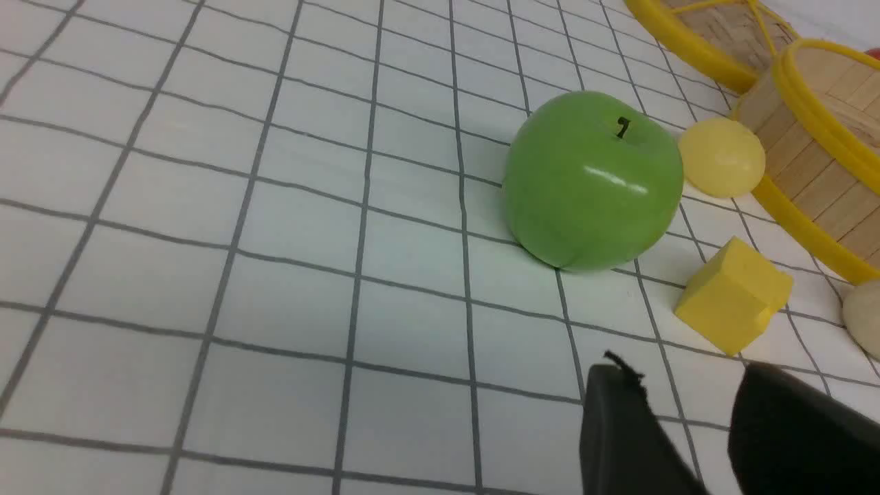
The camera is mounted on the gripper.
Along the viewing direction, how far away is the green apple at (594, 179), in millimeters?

248

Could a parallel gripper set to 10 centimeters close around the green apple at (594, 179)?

Yes

